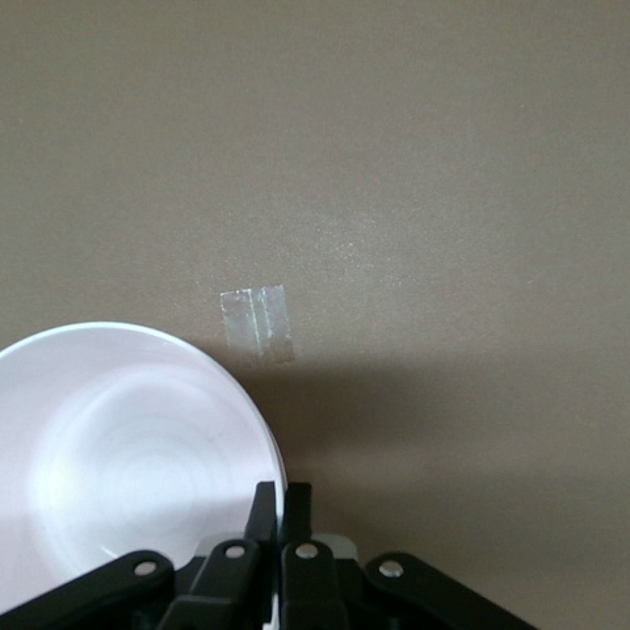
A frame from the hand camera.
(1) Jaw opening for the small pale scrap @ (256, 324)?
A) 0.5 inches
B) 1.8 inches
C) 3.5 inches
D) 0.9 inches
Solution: D
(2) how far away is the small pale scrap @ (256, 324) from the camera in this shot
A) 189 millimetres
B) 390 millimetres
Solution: A
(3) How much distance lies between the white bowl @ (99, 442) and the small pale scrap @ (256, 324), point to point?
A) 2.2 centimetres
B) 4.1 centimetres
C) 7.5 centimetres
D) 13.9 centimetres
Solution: C
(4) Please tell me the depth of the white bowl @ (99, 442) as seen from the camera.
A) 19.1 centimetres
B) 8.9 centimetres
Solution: A
